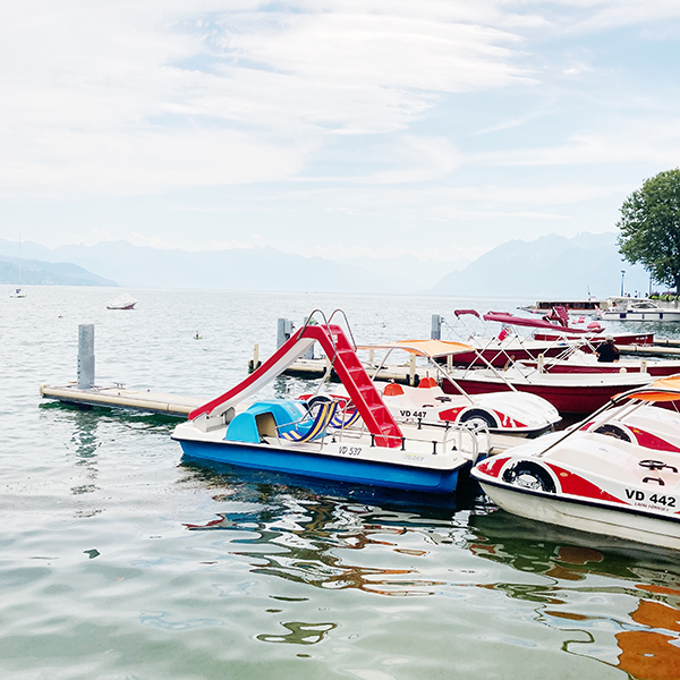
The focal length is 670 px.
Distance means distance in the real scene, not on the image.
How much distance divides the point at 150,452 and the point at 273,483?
343 cm

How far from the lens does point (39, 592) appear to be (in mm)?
7195

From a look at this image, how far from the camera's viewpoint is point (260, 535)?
9062mm

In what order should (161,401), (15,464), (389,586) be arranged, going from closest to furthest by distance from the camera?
(389,586) < (15,464) < (161,401)

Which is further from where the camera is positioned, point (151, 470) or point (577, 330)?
point (577, 330)

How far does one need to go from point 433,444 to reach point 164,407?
307 inches

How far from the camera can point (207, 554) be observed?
27.2 ft

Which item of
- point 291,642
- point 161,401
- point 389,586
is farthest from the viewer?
point 161,401

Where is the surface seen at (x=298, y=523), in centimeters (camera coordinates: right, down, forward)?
(-59, 262, 960)

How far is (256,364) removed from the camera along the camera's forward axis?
2664cm

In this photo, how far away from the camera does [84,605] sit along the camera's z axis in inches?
271

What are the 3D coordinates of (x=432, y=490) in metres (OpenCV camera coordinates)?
(1.47, 2.38, 10.62)

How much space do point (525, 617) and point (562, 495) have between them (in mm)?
2512

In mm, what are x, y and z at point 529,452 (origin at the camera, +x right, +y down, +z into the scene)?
(2707, 1608, 9547)

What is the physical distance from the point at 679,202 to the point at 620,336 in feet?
156

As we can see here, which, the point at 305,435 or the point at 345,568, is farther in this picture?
the point at 305,435

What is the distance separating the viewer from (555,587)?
24.8ft

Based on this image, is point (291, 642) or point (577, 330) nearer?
point (291, 642)

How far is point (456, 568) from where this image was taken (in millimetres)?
8070

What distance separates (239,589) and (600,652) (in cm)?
368

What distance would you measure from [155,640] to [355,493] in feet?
17.0

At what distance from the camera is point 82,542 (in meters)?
8.61

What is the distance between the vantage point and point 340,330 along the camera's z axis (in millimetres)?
12594
